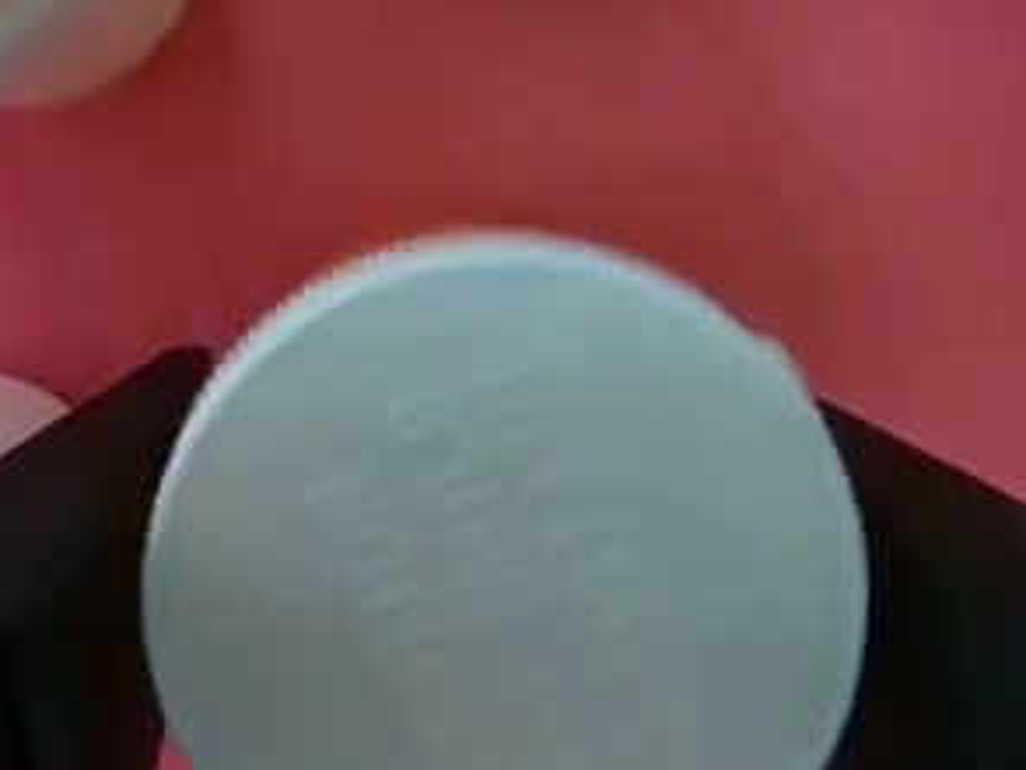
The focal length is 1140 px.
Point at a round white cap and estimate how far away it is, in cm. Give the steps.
Location: (295, 386)
Endpoints: (148, 537), (863, 537)
Apparent span = 863 − 148 = 715 px
True span ≈ 4.5 cm
Depth = focal length × true span ÷ apparent span = 1140 × 4.5 ÷ 715 = 7.2 cm
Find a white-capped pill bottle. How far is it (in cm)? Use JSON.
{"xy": [502, 544], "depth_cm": 7.1}
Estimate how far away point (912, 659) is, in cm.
7.3
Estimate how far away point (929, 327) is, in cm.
13.8
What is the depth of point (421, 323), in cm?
7.0
